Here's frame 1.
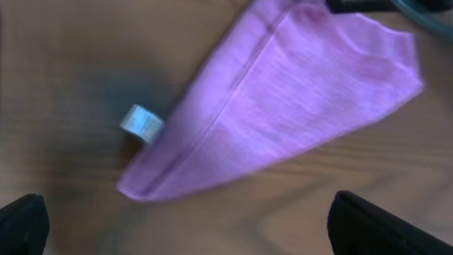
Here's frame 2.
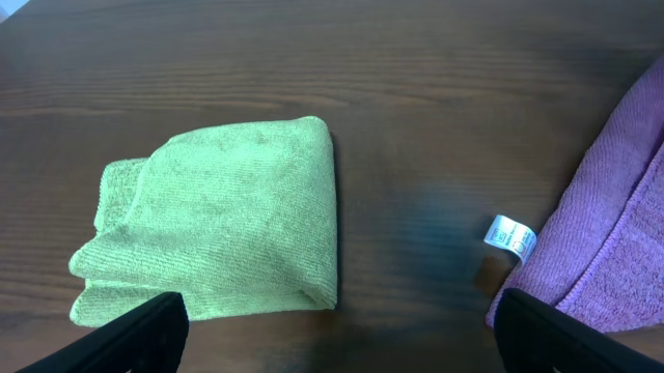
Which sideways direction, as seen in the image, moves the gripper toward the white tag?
Right

